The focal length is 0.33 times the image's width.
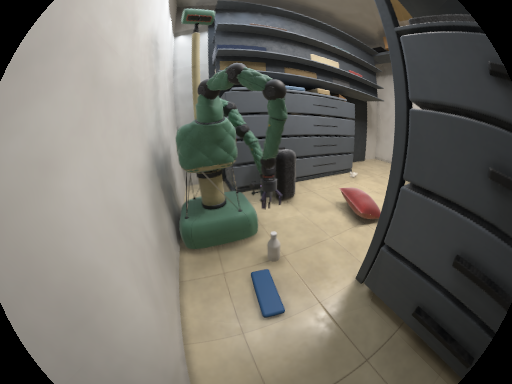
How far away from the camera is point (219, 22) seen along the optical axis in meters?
1.154

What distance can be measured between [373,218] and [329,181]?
0.962 m

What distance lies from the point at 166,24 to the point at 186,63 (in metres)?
0.756

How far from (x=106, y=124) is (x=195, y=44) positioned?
0.823m

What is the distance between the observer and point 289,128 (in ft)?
5.741

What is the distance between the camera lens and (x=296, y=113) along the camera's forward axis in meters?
1.769

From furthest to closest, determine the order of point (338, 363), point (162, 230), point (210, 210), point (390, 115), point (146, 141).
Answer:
point (390, 115) > point (210, 210) > point (162, 230) > point (146, 141) > point (338, 363)

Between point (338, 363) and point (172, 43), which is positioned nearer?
point (338, 363)

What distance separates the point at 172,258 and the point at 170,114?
4.459 ft

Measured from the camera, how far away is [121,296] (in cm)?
23.6

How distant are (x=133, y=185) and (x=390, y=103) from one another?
14.342 feet

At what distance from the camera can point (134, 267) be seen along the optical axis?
349mm

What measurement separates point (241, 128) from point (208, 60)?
138.8 centimetres

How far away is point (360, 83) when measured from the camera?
6.605ft

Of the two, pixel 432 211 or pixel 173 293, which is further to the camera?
pixel 173 293

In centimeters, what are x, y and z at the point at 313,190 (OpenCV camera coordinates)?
(63.1, -1.6, 176.9)

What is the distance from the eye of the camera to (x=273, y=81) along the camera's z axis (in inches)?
21.91

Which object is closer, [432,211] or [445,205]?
[445,205]

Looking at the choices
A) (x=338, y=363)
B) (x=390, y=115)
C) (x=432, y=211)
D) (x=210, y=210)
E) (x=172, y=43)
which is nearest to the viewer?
(x=432, y=211)

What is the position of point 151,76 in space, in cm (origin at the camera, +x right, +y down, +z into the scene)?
(-61.1, -67.6, 68.3)

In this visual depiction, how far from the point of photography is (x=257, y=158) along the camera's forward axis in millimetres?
1098

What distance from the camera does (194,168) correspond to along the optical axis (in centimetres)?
85.5

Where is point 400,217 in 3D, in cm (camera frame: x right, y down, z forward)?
(48.1, 8.5, 40.9)
